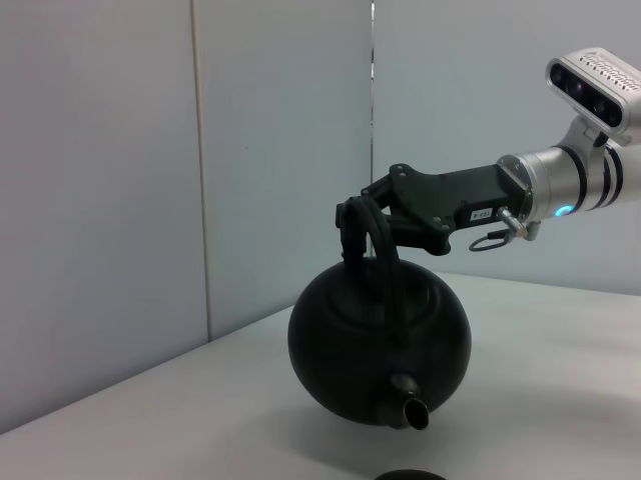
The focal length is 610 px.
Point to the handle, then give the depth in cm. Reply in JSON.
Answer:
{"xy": [392, 275], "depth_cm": 38.0}

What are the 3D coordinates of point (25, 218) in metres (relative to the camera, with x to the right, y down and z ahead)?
(-0.225, -0.019, 0.481)

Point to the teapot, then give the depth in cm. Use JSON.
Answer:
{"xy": [381, 344], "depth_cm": 38.4}

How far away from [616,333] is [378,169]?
1.407ft

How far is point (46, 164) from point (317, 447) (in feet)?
1.002

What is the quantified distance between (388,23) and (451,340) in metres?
0.640

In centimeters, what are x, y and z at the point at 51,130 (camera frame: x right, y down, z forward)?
(-20.9, -9.0, 49.1)

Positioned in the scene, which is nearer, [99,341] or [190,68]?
[99,341]

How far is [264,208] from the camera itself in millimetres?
734

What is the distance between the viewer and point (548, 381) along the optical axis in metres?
0.548

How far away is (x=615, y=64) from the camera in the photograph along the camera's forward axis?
0.417 m

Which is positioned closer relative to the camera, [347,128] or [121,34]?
[121,34]

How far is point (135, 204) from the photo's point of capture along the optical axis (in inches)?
22.41

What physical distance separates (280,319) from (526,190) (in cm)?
38.2

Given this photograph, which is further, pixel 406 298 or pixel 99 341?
pixel 99 341

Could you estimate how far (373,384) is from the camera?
0.379 metres

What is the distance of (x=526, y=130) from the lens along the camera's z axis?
837mm

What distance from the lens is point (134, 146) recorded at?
1.840ft

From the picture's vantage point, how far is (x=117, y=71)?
21.14 inches
